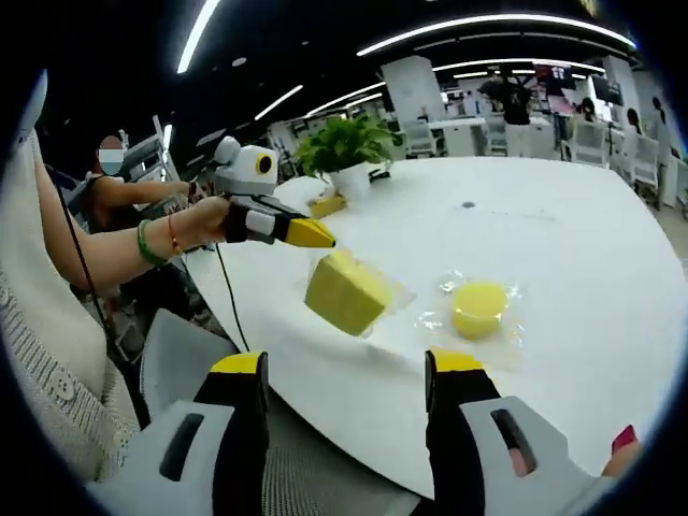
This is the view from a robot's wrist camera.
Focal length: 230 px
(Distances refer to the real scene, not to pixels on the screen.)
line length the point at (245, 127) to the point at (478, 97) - 570.6 centimetres
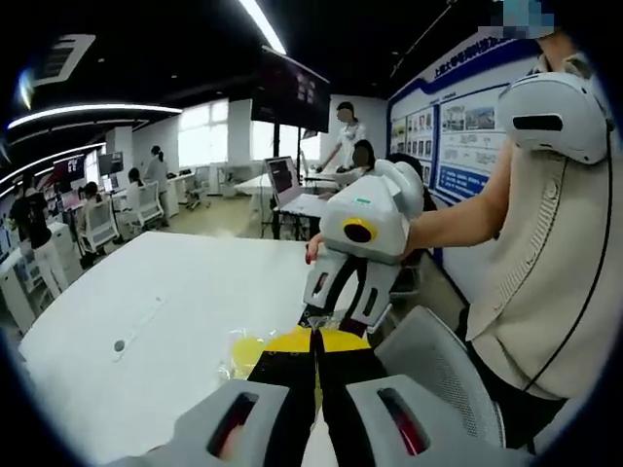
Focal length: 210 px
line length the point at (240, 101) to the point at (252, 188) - 359.7 centimetres
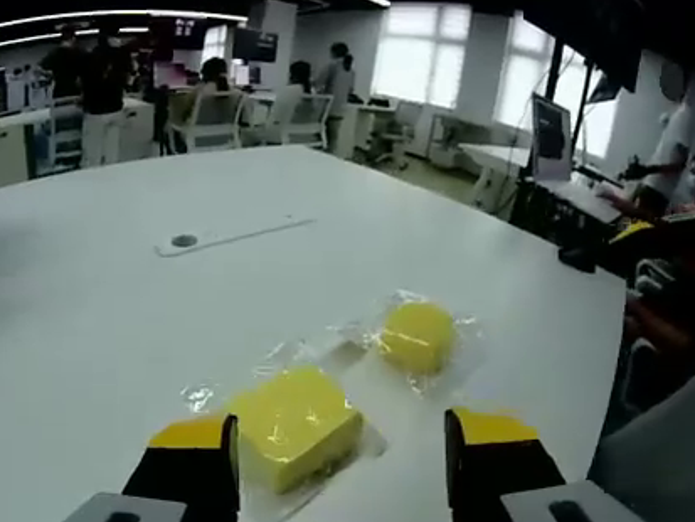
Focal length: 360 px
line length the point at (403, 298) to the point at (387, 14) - 618.5 centimetres
